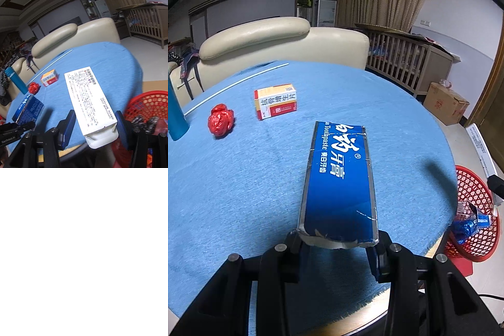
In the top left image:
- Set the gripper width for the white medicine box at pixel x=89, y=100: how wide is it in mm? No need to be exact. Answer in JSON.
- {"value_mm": 43}
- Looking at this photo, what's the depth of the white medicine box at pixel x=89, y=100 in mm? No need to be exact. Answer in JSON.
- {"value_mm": 119}
